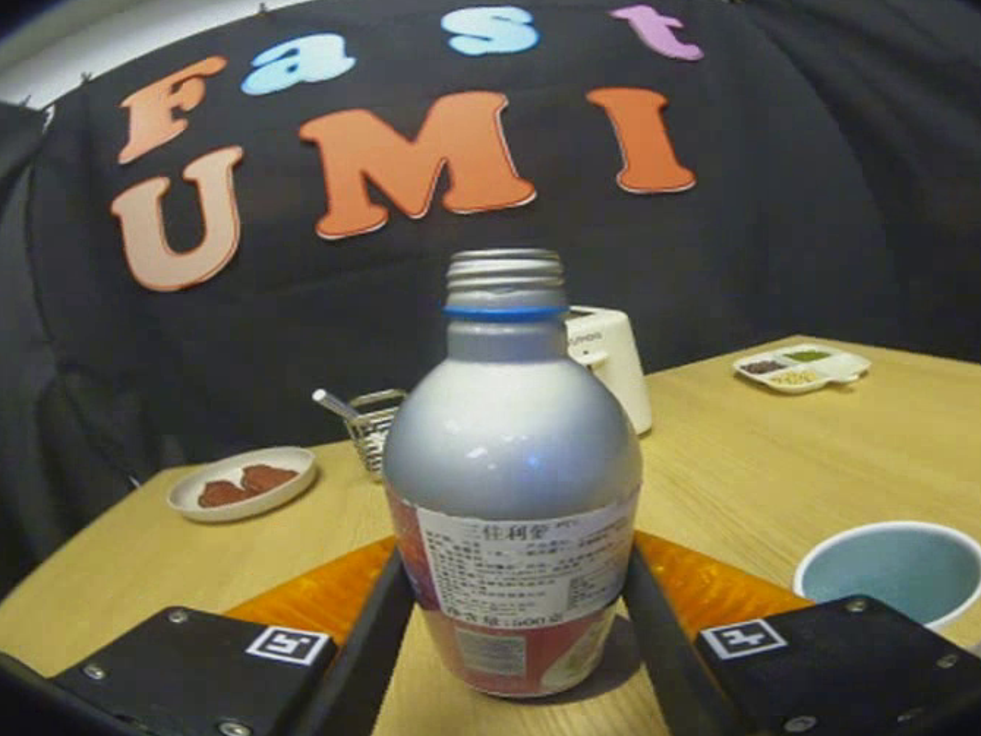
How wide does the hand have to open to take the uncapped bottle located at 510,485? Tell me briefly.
The true width of the uncapped bottle located at 510,485 is 2.4 in.
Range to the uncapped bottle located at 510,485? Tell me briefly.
The estimated depth of the uncapped bottle located at 510,485 from the camera is 3.7 in.
